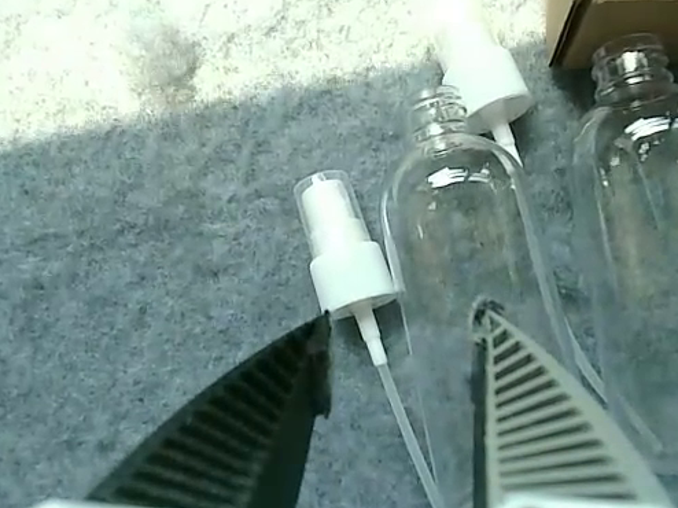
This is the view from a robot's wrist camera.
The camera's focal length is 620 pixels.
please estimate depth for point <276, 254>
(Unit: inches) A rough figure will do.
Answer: 8 in.
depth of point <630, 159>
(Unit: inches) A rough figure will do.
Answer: 7 in.
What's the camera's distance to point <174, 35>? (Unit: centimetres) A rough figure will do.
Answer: 21 cm.
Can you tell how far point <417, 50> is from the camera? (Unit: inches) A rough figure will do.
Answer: 8 in.
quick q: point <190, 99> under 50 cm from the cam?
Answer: Yes.
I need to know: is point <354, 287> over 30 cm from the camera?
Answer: No.
